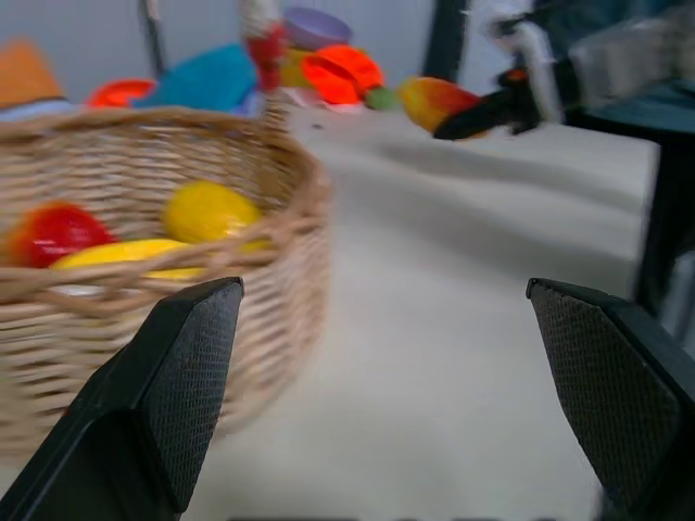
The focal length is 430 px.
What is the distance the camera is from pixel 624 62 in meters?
0.328

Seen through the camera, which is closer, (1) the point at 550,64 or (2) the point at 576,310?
(2) the point at 576,310

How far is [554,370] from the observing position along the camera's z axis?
93 millimetres

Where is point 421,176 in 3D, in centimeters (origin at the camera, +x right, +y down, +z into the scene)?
(8.4, -9.5, 46.9)

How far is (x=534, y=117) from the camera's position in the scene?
0.379 m

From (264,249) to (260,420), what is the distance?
87mm

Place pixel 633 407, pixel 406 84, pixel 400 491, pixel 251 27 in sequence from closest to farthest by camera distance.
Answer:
pixel 633 407
pixel 400 491
pixel 251 27
pixel 406 84

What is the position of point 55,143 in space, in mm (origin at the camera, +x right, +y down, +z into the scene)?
(-176, -73, 258)

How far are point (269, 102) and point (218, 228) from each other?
8.2 centimetres

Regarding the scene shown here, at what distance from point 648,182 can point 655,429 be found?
573 mm

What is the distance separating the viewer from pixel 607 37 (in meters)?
0.333

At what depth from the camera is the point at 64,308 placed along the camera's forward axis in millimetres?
135

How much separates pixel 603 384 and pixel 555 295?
0.021m

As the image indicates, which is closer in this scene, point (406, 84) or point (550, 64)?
point (550, 64)

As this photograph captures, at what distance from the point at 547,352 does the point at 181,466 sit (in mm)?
78

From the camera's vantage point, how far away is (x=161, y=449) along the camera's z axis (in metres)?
0.062

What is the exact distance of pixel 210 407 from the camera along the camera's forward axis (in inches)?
3.19

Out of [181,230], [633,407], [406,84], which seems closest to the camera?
[633,407]

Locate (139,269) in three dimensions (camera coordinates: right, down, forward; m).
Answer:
(-0.067, 0.002, 0.138)

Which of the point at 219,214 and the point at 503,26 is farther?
the point at 503,26

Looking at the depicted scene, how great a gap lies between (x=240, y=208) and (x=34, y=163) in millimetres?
124

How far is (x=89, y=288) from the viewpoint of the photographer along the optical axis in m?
0.135

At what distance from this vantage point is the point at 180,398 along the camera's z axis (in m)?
0.069
